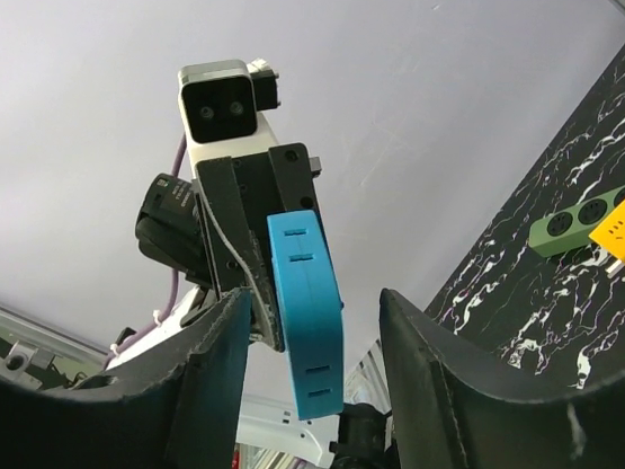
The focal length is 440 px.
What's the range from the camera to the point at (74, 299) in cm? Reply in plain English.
The camera is 80.1 centimetres from the point at (74, 299).
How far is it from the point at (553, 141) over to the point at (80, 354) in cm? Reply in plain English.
Just about 91.7 centimetres.
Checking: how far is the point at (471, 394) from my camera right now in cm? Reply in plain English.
Somewhere near 6.3 centimetres.
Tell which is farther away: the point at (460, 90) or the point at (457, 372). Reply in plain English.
My answer is the point at (460, 90).
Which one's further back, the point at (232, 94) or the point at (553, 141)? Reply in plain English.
It would be the point at (553, 141).
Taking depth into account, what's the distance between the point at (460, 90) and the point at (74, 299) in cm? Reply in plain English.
I get 77.3 centimetres.
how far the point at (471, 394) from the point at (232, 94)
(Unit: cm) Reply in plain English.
~23.5 centimetres
